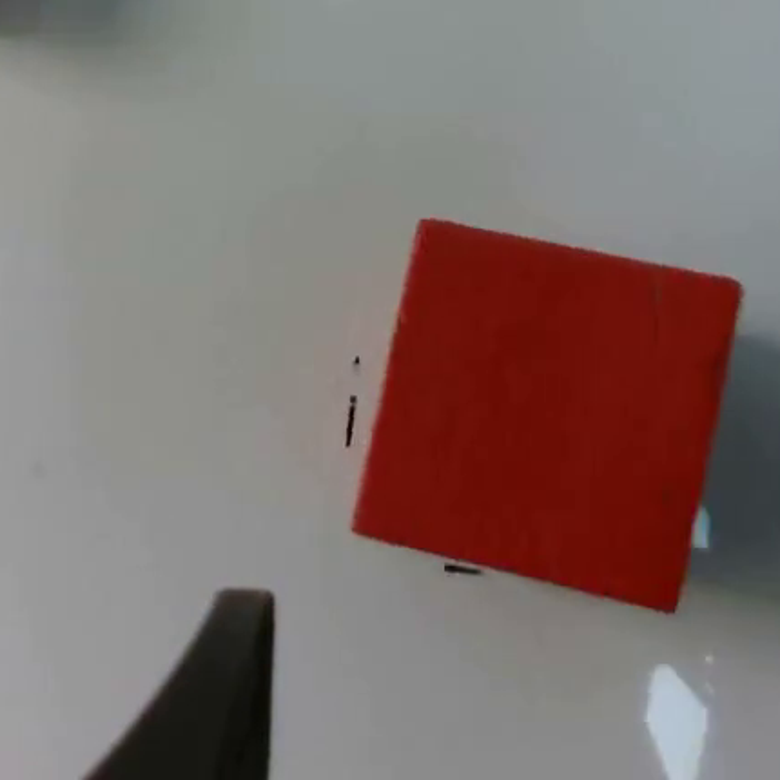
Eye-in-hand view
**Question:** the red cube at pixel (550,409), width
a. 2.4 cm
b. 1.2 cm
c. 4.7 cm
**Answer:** c

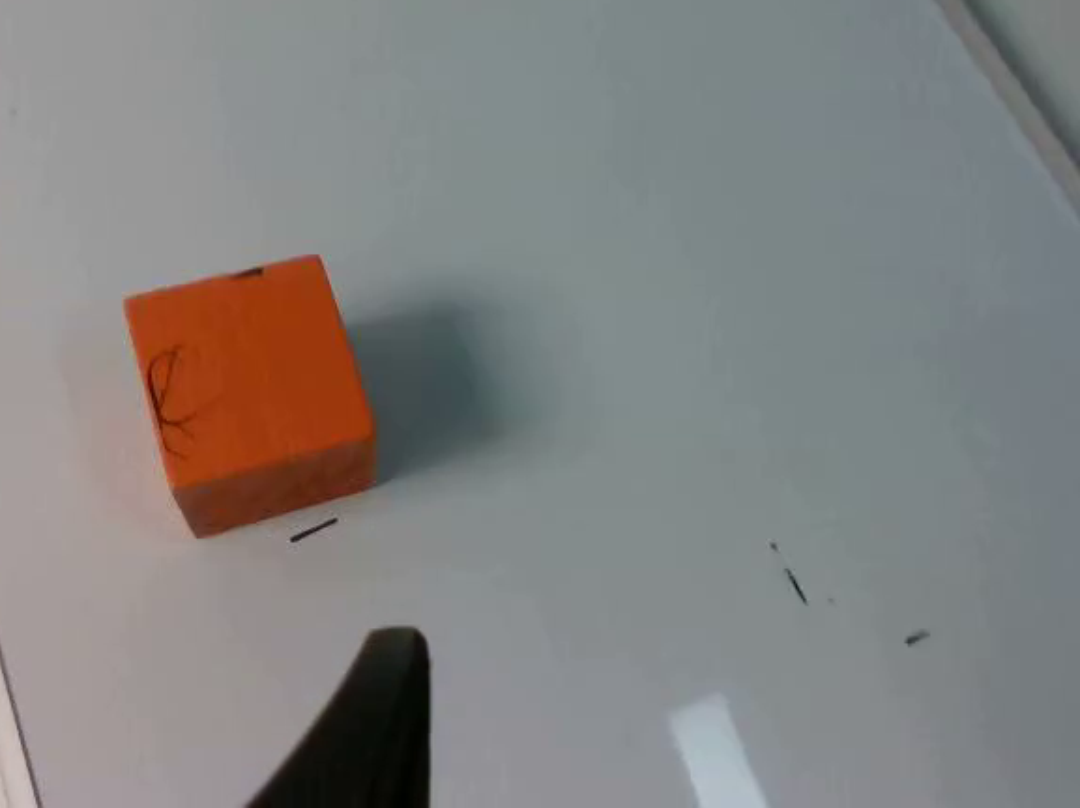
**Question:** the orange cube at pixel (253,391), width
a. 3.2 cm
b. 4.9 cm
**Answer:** b

